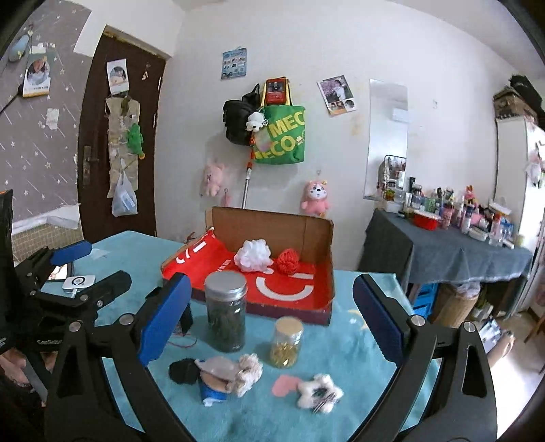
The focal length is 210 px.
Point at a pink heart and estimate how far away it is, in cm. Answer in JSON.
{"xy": [286, 384], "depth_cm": 22.4}
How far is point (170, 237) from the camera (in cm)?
181.2
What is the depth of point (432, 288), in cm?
96.0
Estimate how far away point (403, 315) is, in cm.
6.7
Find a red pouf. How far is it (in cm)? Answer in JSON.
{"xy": [288, 260], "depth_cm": 53.0}
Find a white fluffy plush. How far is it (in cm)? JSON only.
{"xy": [252, 257], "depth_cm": 50.8}
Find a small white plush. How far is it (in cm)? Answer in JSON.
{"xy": [256, 121], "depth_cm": 117.3}
